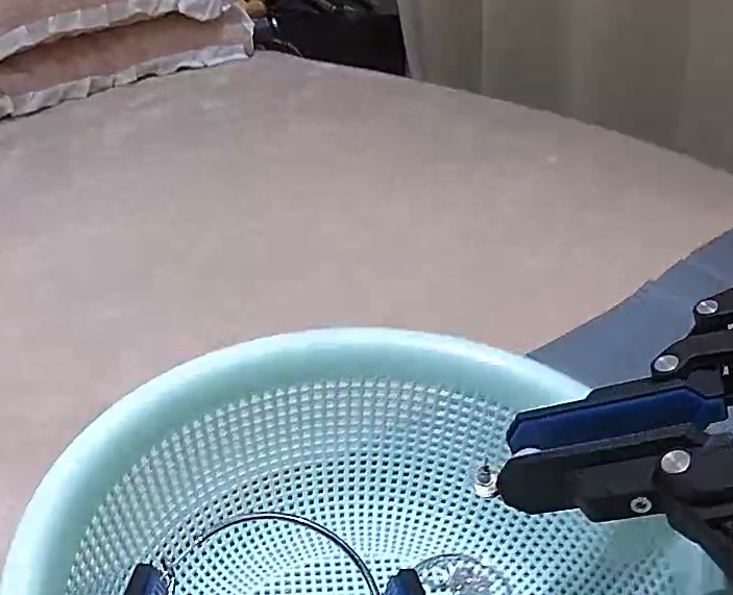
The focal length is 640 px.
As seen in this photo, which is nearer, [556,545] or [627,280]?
[556,545]

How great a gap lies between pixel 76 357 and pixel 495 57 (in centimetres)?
135.8

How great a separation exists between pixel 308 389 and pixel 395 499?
2.42 inches

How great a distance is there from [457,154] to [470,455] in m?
0.488

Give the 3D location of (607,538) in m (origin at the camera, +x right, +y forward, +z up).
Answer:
(0.084, 0.197, -0.077)

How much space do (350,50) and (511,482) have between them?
1593 mm

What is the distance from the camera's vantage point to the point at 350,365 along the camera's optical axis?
0.240 metres

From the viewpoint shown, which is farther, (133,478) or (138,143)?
(138,143)

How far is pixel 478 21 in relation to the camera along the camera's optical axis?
1454 millimetres

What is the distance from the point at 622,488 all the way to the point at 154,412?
146 mm

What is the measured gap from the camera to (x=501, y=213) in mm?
541

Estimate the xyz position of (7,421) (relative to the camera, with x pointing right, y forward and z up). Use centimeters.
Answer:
(-19.5, 30.7, -6.2)

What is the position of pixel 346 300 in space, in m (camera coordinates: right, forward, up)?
(-0.012, 0.409, -0.002)

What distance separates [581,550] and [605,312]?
0.753 feet

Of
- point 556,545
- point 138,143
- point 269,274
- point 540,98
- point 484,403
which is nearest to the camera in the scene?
point 556,545

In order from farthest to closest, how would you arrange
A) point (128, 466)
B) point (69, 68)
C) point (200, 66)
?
point (200, 66) > point (69, 68) > point (128, 466)

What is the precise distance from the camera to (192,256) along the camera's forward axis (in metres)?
0.466

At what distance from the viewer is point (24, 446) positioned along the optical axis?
289 mm

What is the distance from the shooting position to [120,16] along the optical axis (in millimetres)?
1081

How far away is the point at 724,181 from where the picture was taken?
27.24 inches

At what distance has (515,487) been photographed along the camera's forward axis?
6.09 inches

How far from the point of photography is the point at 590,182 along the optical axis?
24.57 inches

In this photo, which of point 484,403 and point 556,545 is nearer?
point 556,545
